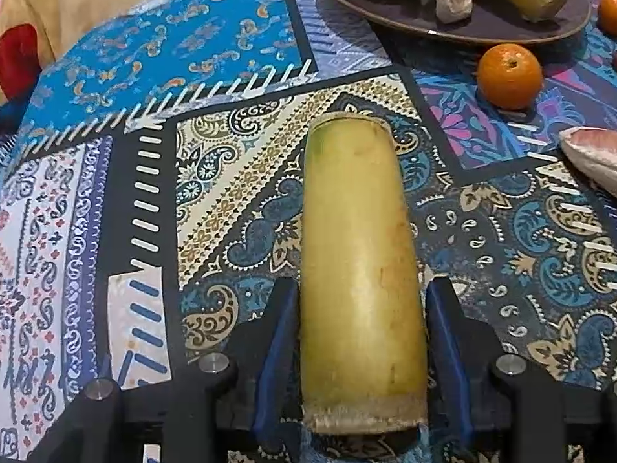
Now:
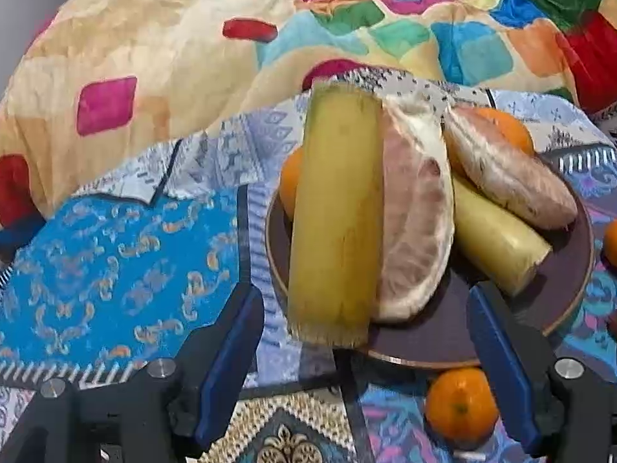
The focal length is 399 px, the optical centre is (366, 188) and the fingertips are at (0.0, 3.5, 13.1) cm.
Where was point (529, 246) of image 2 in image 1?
out of view
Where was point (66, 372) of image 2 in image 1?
[110, 119]
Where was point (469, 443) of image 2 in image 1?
[519, 113]
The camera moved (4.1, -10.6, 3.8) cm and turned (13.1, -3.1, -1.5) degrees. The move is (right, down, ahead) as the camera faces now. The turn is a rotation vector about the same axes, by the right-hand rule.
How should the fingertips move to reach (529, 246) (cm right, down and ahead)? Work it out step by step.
In image 1: out of view, so can't triangulate
Depth ≈ 18.1 cm
Right of the camera ≈ 7.9 cm
Down from the camera ≈ 2.8 cm
From the fingertips = (right, down, depth) - fingertips = (7.9, 2.8, 18.1) - (0.0, 3.5, 13.1) = (7.9, -0.7, 5.0) cm
Between the fingers? no
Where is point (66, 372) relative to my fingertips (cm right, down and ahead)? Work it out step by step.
In image 1: (110, 119)
Lens distortion: too large to triangulate
Depth ≈ 16.4 cm
Right of the camera ≈ -17.6 cm
Down from the camera ≈ 10.8 cm
From the fingertips = (right, down, depth) - fingertips = (-17.6, 10.8, 16.4) - (0.0, 3.5, 13.1) = (-17.6, 7.3, 3.3) cm
Between the fingers? no
